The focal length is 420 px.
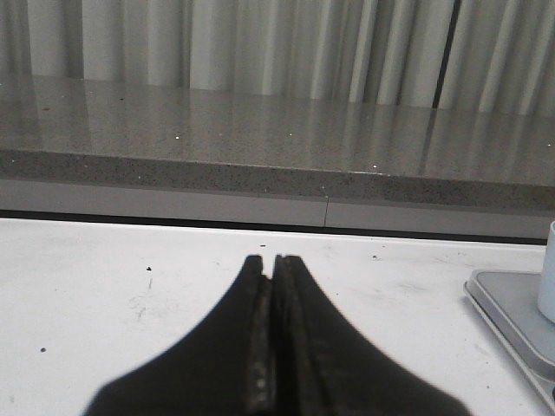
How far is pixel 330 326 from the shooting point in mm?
82

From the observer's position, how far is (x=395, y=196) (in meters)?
0.590

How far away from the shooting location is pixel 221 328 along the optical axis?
0.262ft

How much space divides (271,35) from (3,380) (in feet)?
3.161

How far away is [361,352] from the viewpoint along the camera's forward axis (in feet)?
0.239

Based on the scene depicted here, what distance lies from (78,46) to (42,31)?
8.6 centimetres

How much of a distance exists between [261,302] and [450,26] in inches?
48.47

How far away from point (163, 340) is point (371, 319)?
0.203m

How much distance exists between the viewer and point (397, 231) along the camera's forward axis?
0.626m

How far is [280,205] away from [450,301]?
9.65 inches

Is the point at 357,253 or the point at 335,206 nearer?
the point at 357,253

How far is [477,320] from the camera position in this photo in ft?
1.464

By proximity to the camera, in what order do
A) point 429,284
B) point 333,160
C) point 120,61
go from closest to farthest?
point 429,284
point 333,160
point 120,61

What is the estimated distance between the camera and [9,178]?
0.560 metres

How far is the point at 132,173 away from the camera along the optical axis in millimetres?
563

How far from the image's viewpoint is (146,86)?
1.111 meters

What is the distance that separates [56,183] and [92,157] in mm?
64

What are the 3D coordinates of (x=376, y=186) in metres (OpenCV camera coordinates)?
(0.135, -0.003, 0.583)

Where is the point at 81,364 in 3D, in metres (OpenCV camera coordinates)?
(-0.158, 0.141, 0.344)

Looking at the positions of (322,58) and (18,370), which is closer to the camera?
(18,370)

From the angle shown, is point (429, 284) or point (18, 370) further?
point (429, 284)

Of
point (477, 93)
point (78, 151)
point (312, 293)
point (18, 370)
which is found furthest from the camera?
point (477, 93)

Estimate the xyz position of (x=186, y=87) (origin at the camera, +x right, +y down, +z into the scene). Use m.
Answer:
(-0.249, -0.277, 1.163)
